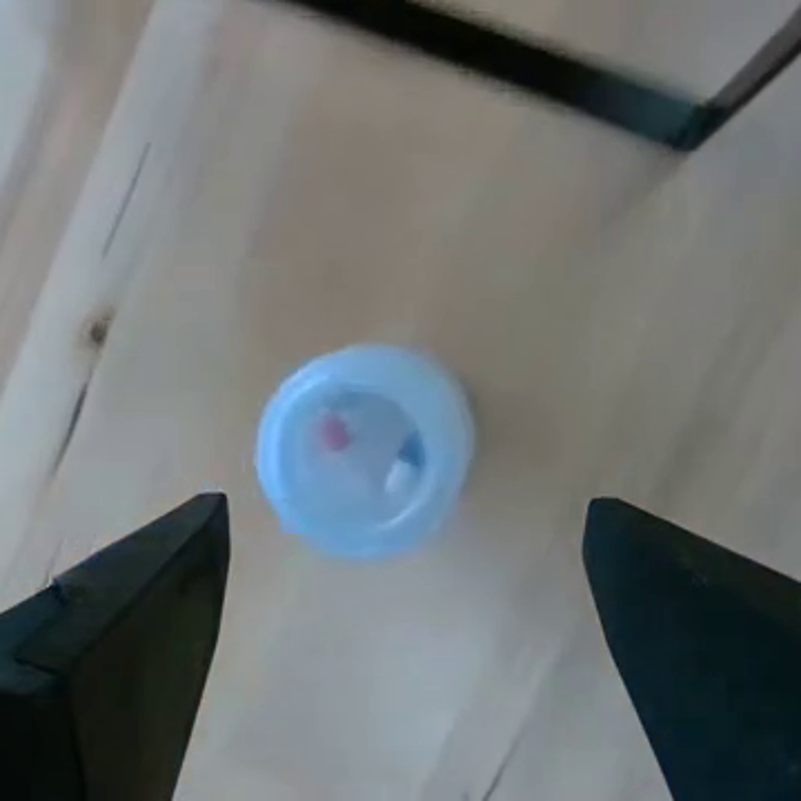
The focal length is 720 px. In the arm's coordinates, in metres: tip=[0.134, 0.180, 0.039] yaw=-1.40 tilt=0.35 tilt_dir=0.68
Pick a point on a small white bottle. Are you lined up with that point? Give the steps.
Small white bottle: pixel (368, 446)
Going straight down, the gripper lands at: (444, 483)
Error right in the image ≈ -0.018 m
Error up in the image ≈ 0.008 m
Image right, in the arm's axes = (cos(yaw), sin(yaw)) = (cos(-1.40), sin(-1.40)) = (0.170, -0.985)
Image up, in the arm's axes = (-sin(yaw), cos(yaw)) = (0.985, 0.170)
Move = error right × image right + error up × image up = -0.018 × (0.170, -0.985) + 0.008 × (0.985, 0.170) = (0.005, 0.019) m
New position = tip + move = (0.134, 0.180) + (0.005, 0.019) = (0.139, 0.199) m
Distance to move = √(0.005² + 0.019²) = 0.01965 m
Lined up (within 0.02 m)? 0.01965 < 0.02, so yes
